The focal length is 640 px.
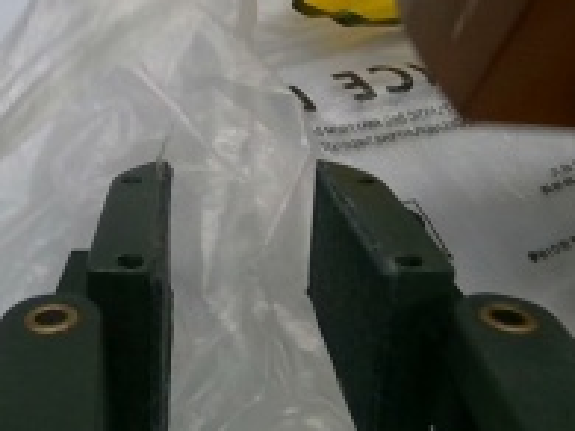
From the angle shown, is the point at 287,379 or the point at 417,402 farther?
the point at 287,379

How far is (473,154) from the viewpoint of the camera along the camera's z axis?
8.57 inches

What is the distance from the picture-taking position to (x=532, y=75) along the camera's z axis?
124 millimetres

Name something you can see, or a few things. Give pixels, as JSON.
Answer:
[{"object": "clear plastic bag", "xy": [172, 122]}]

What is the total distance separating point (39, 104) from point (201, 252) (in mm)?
77

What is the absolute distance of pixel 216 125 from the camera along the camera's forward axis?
20.1cm

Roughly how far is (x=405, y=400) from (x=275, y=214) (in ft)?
0.35

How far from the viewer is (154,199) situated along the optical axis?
0.09m

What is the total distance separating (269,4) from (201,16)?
0.091 feet

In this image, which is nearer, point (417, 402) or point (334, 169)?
point (417, 402)

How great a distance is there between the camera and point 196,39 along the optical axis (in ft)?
0.74

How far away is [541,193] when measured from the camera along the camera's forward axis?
21.3cm

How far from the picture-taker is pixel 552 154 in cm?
22.3

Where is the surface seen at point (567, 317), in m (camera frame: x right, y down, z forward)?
(0.073, 0.027, 0.188)

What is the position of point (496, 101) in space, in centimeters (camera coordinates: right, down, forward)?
(3.8, -2.2, 12.7)

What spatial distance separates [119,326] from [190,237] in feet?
0.33

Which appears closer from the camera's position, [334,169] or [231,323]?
[334,169]

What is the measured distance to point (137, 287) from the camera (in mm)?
75
